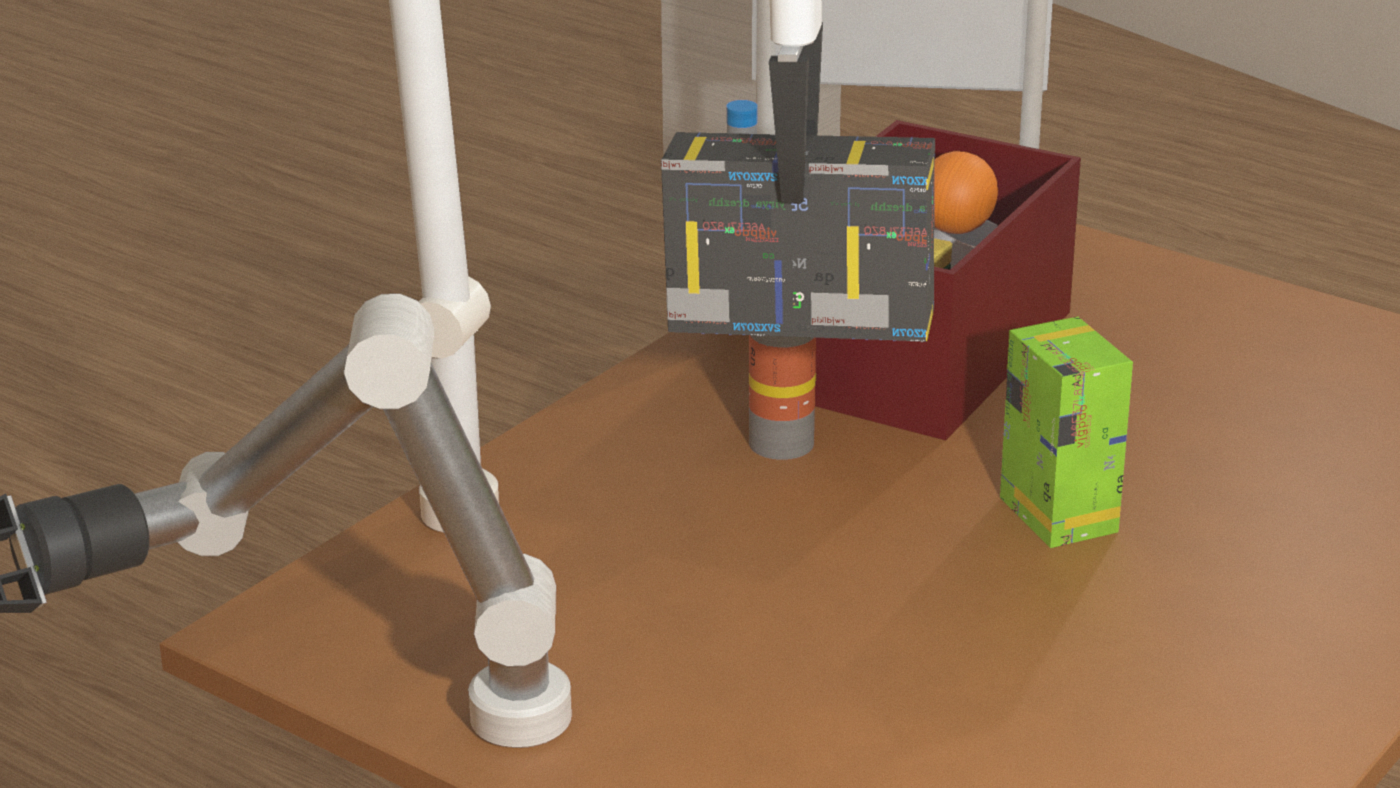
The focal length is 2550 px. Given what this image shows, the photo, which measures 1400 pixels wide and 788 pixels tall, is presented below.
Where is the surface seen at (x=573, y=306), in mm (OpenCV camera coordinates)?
(-212, -147, 4278)

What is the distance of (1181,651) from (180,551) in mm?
1919

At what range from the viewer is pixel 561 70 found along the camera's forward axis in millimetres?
5229

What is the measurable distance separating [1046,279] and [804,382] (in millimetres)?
332

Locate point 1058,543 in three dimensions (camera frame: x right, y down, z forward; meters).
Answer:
(0.307, 0.128, 2.186)

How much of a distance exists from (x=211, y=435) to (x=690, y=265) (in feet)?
6.76

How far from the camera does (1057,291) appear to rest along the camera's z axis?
253.1 centimetres

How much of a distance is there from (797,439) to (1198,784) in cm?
56.4

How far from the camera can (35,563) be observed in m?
1.94

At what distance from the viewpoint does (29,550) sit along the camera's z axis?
76.60 inches

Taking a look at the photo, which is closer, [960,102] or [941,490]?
[941,490]

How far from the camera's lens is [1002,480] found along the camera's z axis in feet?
7.37

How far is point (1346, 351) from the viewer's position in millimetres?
2502

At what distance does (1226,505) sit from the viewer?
7.372 ft

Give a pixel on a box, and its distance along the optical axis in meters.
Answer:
(805,249), 1.960 meters

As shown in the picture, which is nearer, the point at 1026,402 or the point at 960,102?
the point at 1026,402

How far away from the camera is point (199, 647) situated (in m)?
2.06
